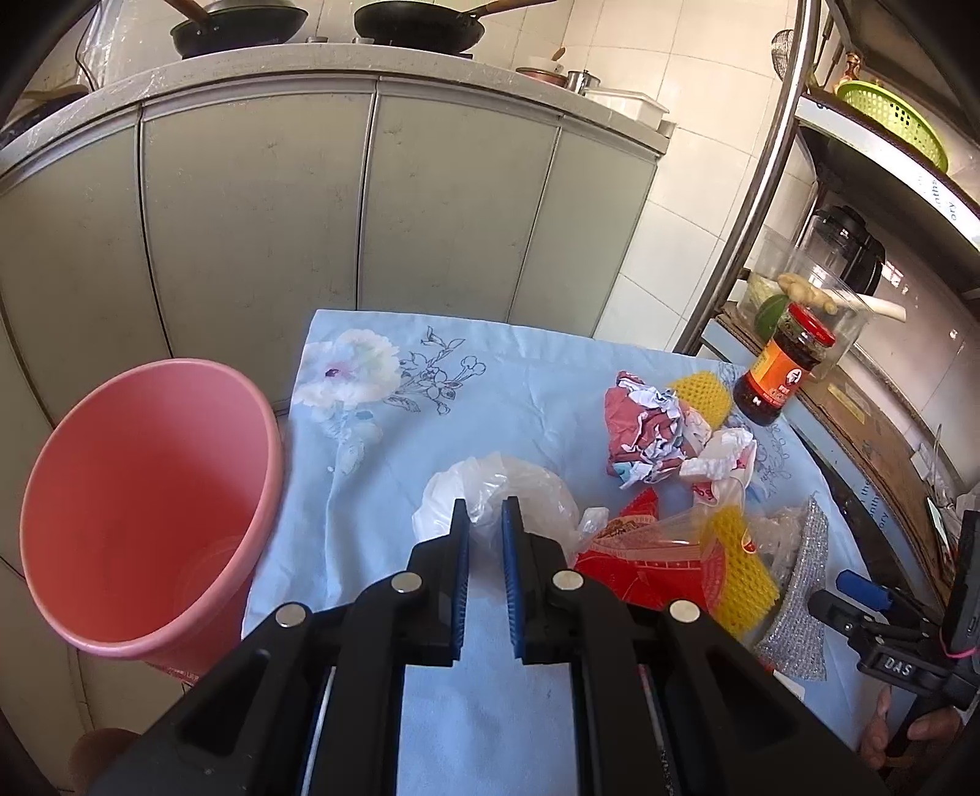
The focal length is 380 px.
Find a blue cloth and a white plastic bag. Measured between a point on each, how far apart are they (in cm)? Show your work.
Blue cloth: at (484, 725), depth ~ 12.5 cm
White plastic bag: at (484, 482), depth ~ 13.5 cm
Offset across the image ~ 11.2 cm
Depth offset = 13.5 - 12.5 = 1.0 cm
Total distance = sqrt(offset across the image**2 + depth offset**2) = sqrt(11.2**2 + 1.0**2) = 11.2 cm
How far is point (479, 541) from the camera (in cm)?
12.6
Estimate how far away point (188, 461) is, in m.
0.262
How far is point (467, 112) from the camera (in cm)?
52.2
